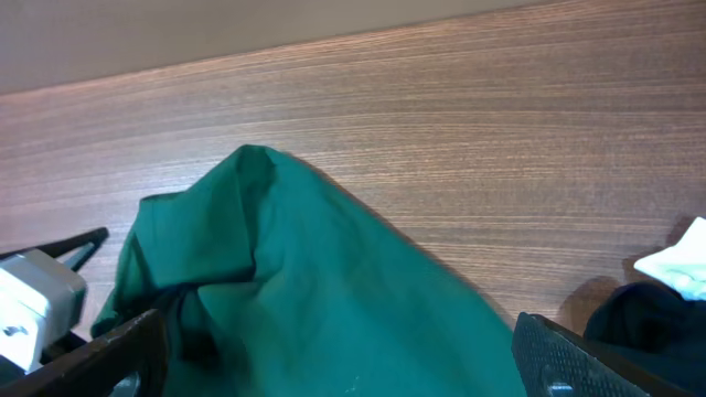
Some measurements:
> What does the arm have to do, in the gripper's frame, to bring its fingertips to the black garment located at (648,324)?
You'd move 7.8 inches right, 4.1 inches down and 4.3 inches forward.
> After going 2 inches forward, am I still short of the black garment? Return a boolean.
true
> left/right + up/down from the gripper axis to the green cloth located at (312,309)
The sideways and vertical offset from the gripper's axis to the green cloth located at (312,309) is 1.3 inches left and 5.9 inches down.
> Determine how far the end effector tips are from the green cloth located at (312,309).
About 9.1 inches from the green cloth.
